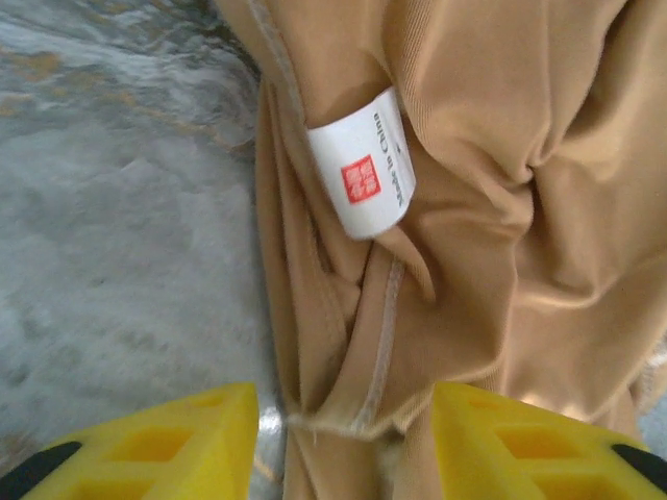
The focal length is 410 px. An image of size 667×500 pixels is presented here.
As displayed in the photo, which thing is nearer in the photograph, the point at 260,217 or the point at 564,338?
the point at 260,217

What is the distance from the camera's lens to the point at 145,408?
95 mm

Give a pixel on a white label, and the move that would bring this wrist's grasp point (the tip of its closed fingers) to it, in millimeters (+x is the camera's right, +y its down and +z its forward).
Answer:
(365, 161), offset (4, -53, -12)

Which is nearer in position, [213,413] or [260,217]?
[213,413]

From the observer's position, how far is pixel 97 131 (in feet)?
0.284

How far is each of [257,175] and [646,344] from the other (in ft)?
0.414

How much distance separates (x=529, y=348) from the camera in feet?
0.389

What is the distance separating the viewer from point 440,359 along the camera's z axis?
0.105m

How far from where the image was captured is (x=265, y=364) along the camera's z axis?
0.107 meters

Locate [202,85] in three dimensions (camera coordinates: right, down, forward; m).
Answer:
(-0.032, -0.039, 0.096)

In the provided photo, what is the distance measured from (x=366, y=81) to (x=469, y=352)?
0.228 ft

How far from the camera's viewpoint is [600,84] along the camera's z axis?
0.383 ft

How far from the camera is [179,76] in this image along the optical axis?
9.3 centimetres

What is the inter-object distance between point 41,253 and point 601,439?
109 millimetres

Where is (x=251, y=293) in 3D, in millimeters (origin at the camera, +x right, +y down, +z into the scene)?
(-22, 11, 104)

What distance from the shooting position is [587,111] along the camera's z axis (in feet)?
0.388
